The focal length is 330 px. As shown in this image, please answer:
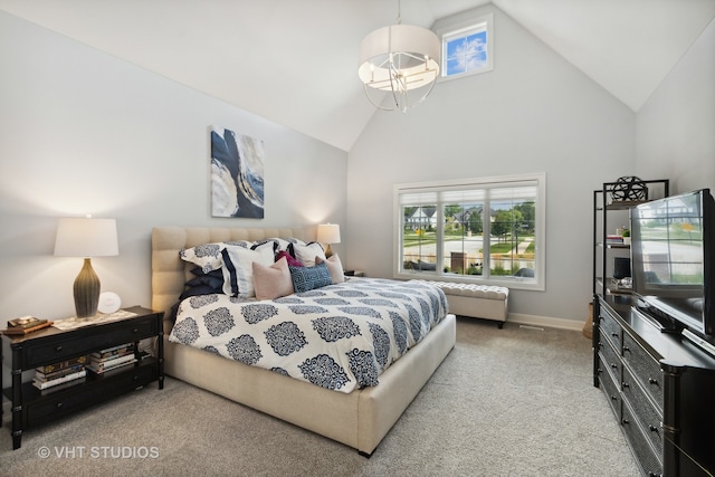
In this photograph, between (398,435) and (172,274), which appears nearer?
(398,435)

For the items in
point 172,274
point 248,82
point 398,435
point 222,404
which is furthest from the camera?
point 248,82

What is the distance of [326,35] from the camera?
3.70 m

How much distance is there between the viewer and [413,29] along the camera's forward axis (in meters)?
2.17

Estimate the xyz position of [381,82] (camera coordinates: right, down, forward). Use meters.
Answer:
(0.19, -1.22, 2.60)

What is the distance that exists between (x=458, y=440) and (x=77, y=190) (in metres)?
3.18

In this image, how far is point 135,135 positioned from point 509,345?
413cm

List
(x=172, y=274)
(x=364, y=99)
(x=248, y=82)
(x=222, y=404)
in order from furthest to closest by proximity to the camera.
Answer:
1. (x=364, y=99)
2. (x=248, y=82)
3. (x=172, y=274)
4. (x=222, y=404)

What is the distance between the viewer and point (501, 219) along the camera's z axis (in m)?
4.61

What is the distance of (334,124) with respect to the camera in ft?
16.3

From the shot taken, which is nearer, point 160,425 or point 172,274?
point 160,425

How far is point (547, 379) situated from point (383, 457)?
1715 millimetres

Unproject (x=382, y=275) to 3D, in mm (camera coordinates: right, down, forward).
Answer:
(413, 605, 5445)

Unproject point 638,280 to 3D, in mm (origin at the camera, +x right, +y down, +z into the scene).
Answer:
(1879, 284, 2219)

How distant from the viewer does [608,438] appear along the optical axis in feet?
6.50

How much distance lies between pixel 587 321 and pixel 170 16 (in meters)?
5.16

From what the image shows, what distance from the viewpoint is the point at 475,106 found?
4.63 metres

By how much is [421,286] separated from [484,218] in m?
2.04

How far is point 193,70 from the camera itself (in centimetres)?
314

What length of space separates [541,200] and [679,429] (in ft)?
11.2

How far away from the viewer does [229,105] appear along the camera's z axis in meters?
3.62

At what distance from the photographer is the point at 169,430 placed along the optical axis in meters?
2.06

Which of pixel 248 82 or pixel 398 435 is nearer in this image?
pixel 398 435
